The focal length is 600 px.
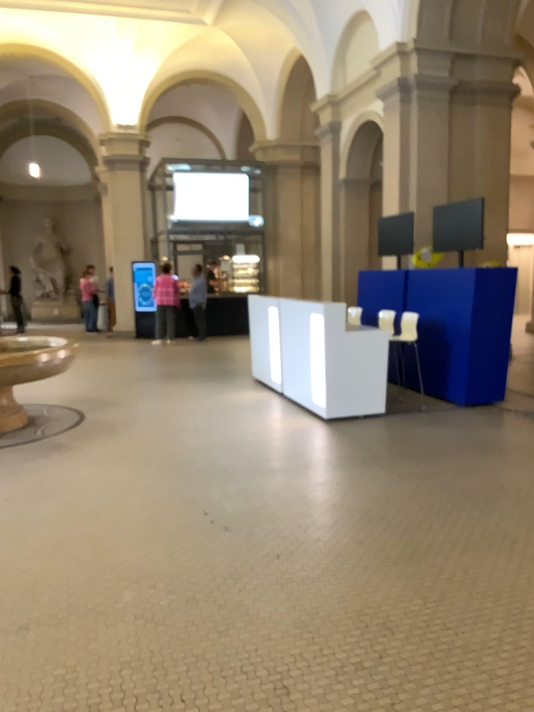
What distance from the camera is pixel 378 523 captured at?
344 centimetres

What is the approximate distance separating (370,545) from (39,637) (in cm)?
165

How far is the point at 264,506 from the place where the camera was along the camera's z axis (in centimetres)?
374

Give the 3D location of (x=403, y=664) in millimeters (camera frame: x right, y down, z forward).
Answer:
(497, 1142, 2205)

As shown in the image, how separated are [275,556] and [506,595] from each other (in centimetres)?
110

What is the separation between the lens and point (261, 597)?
2684 mm

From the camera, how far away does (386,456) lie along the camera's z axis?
4656 mm

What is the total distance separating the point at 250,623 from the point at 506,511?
6.01 ft

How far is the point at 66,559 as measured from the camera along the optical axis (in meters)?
3.11

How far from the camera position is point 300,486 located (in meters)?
4.07

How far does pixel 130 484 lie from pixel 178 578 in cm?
142

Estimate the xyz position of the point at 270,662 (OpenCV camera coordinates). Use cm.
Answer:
(1, 115, 224)

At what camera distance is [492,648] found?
90.6 inches

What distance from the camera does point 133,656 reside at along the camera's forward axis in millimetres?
2289

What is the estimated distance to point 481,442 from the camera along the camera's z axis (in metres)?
4.88

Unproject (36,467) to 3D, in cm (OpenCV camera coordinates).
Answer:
(-177, 87, 459)
